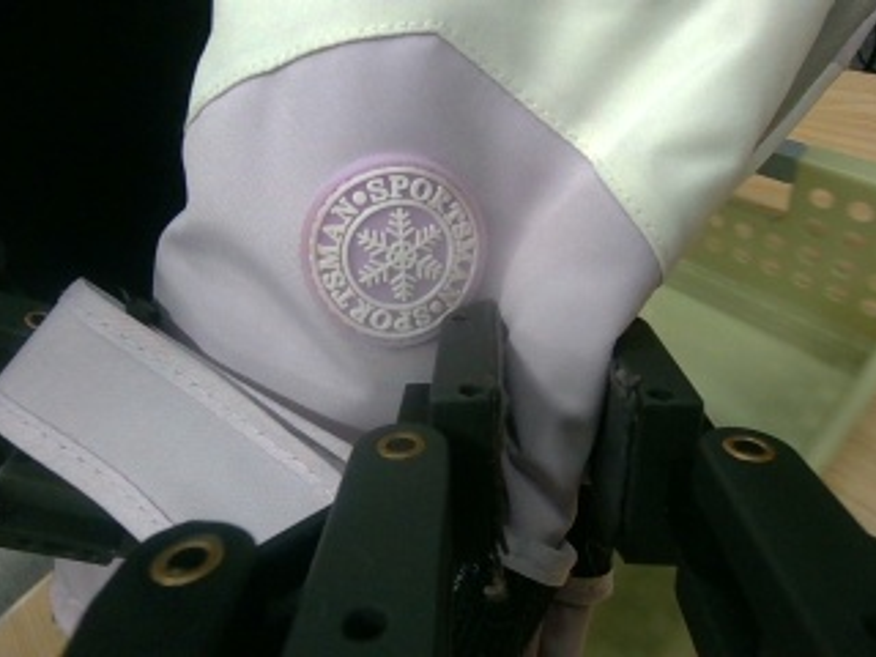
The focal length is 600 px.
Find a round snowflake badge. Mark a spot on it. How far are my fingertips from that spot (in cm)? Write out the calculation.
Where the fingertips would meet: pixel (527, 362), depth ≈ 11.2 cm
Round snowflake badge: pixel (395, 231), depth ≈ 9.3 cm
Ahead = object depth - fingertip depth = 9.3 - 11.2 = -1.9 cm
Right of the fingertips ≈ -2.2 cm
Down from the fingertips ≈ -2.2 cm
Distance = √(ahead² + right² + down²) = √((-1.9)² + (-2.2)² + (-2.2)²) = 3.6 cm
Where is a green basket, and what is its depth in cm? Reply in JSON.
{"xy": [795, 302], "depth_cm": 27.7}
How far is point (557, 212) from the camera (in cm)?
9.2
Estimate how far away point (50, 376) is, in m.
0.092
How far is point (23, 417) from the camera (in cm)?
10.2
